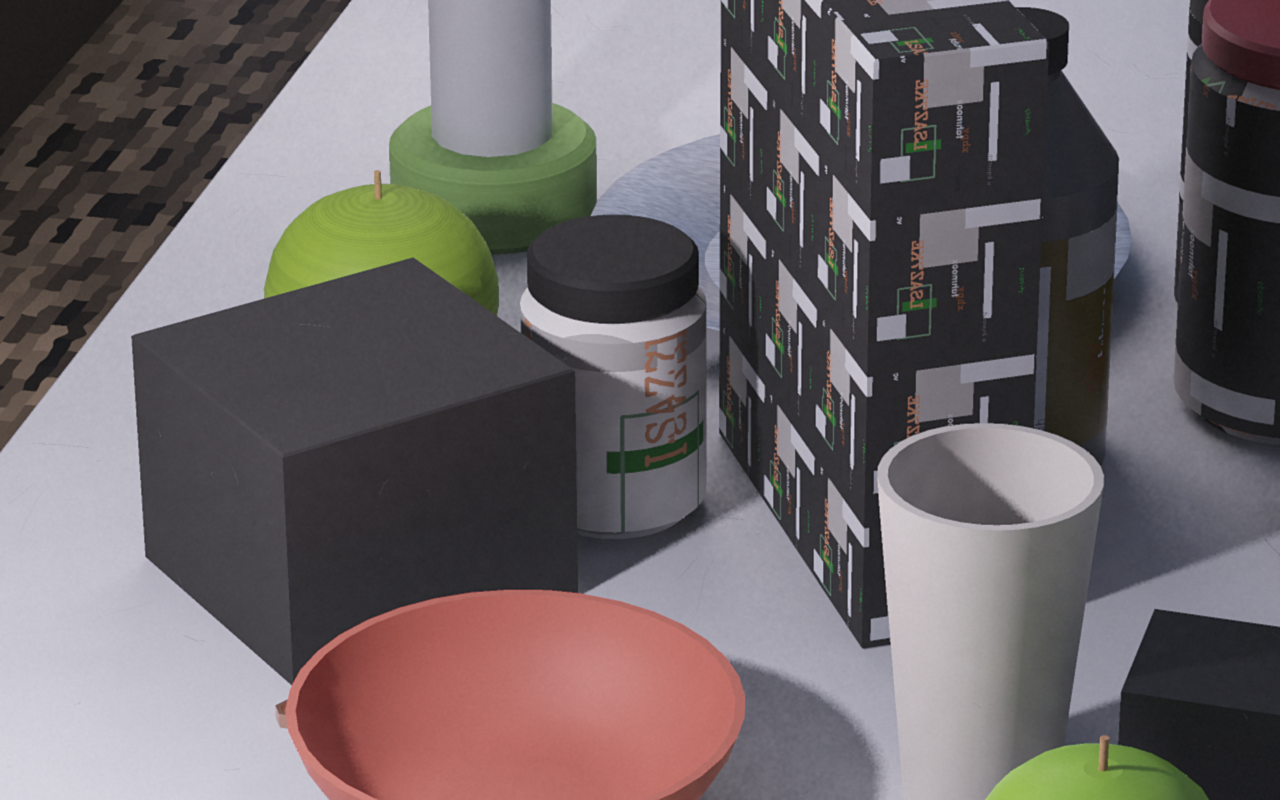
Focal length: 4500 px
**Compute the depth of the cup at pixel (984, 598) in camera coordinates.
A: 0.60 metres B: 1.30 metres**
B

**How far away from the viewer does the box at pixel (872, 253) sit?
A: 2.96 metres B: 6.35 metres C: 1.38 metres**
C

**What's the range from the camera to the jar at pixel (626, 365)?
A: 2.29 metres B: 1.48 metres C: 0.61 metres D: 0.95 metres**
B

**Calculate the distance from the box at pixel (872, 253) to the cup at pixel (984, 598).
A: 0.13 metres B: 0.04 metres C: 0.07 metres**
A

**What's the z-distance of the spot at pixel (63, 415) from the camera?
A: 1.60 metres B: 2.49 metres C: 3.87 metres D: 1.02 metres**
A

**checking depth order, the spot at pixel (352, 686) or the spot at pixel (3, 231) nearer the camera?
A: the spot at pixel (3, 231) B: the spot at pixel (352, 686)**
B

**depth check: the spot at pixel (81, 329) vs the spot at pixel (688, 382), which is farther
A: the spot at pixel (688, 382) B: the spot at pixel (81, 329)**
B

**Between the spot at pixel (708, 168) and the spot at pixel (513, 552), which is nearer the lens?
A: the spot at pixel (708, 168) B: the spot at pixel (513, 552)**
B

